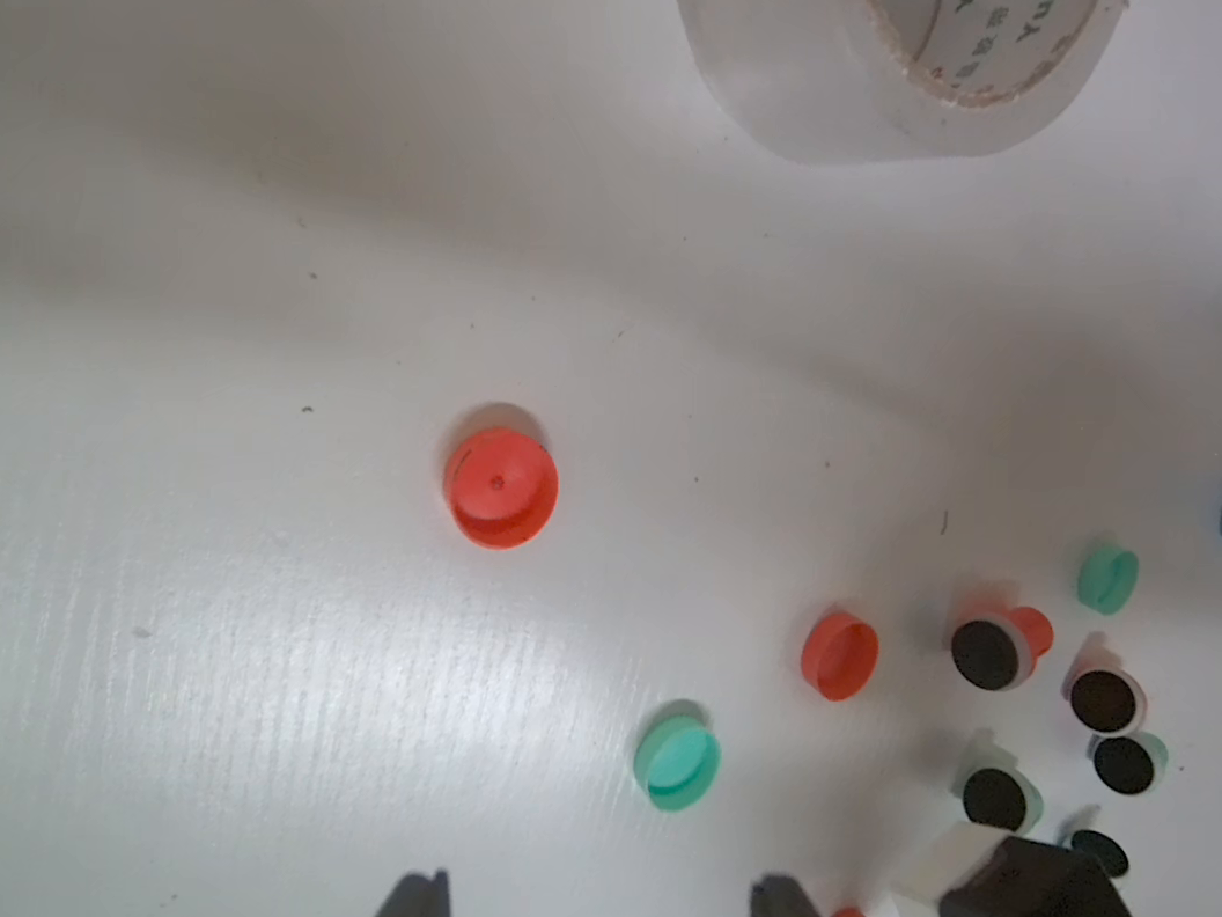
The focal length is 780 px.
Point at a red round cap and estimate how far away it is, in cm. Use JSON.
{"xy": [500, 482], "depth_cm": 18.4}
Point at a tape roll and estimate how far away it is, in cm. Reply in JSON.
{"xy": [839, 86], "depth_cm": 15.5}
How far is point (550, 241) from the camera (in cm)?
17.7
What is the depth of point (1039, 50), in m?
0.175
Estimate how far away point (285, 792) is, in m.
0.183
